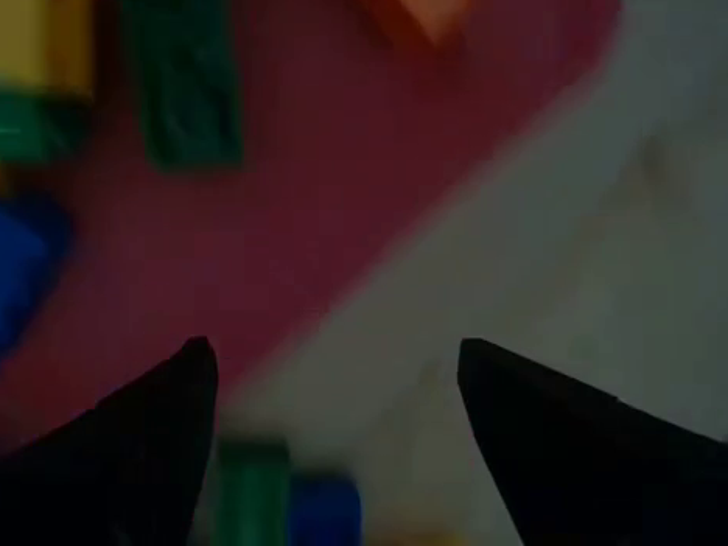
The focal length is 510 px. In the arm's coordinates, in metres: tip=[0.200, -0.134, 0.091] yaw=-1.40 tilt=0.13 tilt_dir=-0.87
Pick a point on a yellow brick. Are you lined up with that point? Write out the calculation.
Yellow brick: pixel (22, 25)
Going straight down, the gripper lands at: (296, 251)
Offset right in the image ≈ -0.078 m
Offset up in the image ≈ 0.074 m
Image right, in the arm's axes = (cos(yaw), sin(yaw)) = (cos(-1.40), sin(-1.40)) = (0.170, -0.985)
Image up, in the arm's axes = (-sin(yaw), cos(yaw)) = (0.985, 0.170)
Move = offset right * image right + offset up * image up = -0.078 * (0.170, -0.985) + 0.074 * (0.985, 0.170) = (0.060, 0.089) m
Goal = tip + move = (0.200, -0.134) + (0.060, 0.089) = (0.260, -0.045) m
Length of the move = sqrt(0.060^2 + 0.089^2) = 0.107 m
Lined up (within 0.02 m)? 0.107 >= 0.02, so no
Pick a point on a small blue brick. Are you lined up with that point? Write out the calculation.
Small blue brick: pixel (2, 273)
Going straight down, the gripper lands at: (296, 251)
Offset right in the image ≈ -0.100 m
Offset up in the image ≈ 0.002 m
Image right, in the arm's axes = (cos(yaw), sin(yaw)) = (cos(-1.40), sin(-1.40)) = (0.170, -0.985)
Image up, in the arm's axes = (-sin(yaw), cos(yaw)) = (0.985, 0.170)
Move = offset right * image right + offset up * image up = -0.100 * (0.170, -0.985) + 0.002 * (0.985, 0.170) = (-0.015, 0.099) m
Goal = tip + move = (0.200, -0.134) + (-0.015, 0.099) = (0.185, -0.035) m
Length of the move = sqrt((-0.015)^2 + 0.099^2) = 0.100 m
Lined up (within 0.02 m)? 0.100 >= 0.02, so no
